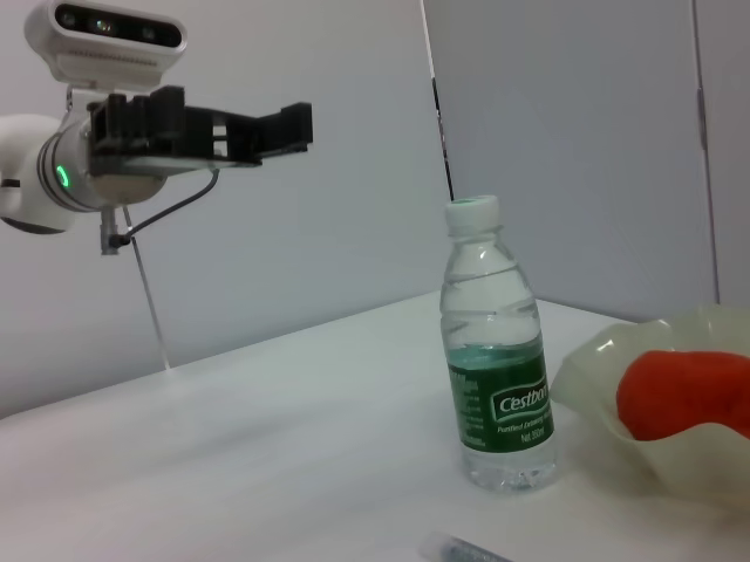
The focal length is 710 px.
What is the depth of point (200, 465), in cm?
55.4
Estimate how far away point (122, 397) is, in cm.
75.7
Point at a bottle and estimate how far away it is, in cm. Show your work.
Location: (490, 327)
Endpoints: (472, 198), (514, 491)
Span in the image = √((514 - 472)² + (491 - 198)²) = 296 px
Real span ≈ 17.7 cm
Distance = focal length · real span / span in the image = 710 · 17.7 / 296 = 42.5 cm
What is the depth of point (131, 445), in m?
0.622
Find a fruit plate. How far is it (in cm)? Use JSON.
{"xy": [701, 463], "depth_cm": 36.1}
